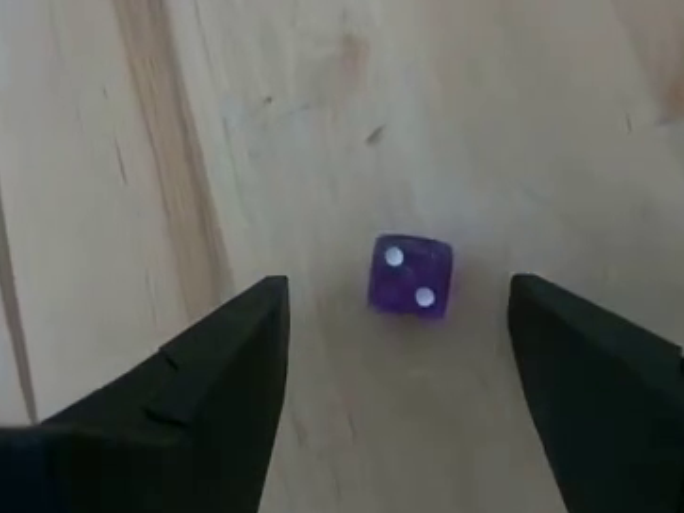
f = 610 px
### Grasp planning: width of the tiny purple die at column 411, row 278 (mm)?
Looks like 14 millimetres.

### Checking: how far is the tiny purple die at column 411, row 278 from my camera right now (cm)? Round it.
Roughly 10 centimetres from the viewpoint.

